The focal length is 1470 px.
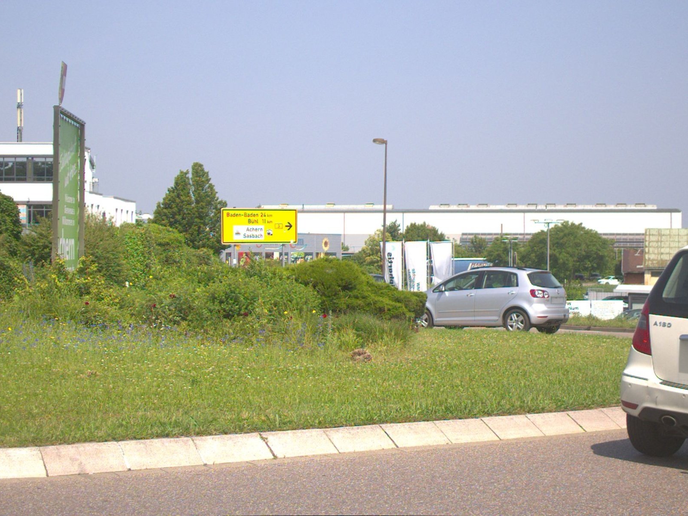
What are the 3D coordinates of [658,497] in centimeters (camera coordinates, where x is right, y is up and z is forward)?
(186, -140, 872)

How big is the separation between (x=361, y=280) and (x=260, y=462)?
52.5 ft

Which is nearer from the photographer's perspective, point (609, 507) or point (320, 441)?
point (609, 507)

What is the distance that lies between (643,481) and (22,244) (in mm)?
50143

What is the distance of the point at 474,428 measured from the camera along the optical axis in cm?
1090

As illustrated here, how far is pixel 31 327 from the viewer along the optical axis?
15140 millimetres

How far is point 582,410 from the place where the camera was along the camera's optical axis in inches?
472

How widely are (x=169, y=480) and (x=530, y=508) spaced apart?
2.18 meters

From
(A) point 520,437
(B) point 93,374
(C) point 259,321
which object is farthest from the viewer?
(C) point 259,321

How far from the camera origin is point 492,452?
10359 millimetres

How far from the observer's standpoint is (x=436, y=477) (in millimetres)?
9223

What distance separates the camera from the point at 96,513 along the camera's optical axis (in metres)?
7.83

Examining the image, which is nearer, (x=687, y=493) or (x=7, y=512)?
(x=7, y=512)

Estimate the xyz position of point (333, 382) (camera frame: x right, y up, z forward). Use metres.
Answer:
(-0.09, -1.11, 13.18)

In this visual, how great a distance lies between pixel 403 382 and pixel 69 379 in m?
3.01

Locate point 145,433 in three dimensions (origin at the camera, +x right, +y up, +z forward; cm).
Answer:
(-129, -113, 958)

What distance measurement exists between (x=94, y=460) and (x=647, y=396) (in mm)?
3502

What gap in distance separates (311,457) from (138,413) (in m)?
1.52

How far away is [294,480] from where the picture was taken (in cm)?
891

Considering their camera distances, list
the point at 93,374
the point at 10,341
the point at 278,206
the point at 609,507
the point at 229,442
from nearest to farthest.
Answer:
the point at 609,507 < the point at 229,442 < the point at 93,374 < the point at 10,341 < the point at 278,206

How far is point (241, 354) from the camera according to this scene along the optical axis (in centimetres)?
1502

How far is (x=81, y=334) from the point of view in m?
14.4

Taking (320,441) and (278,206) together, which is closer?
(320,441)
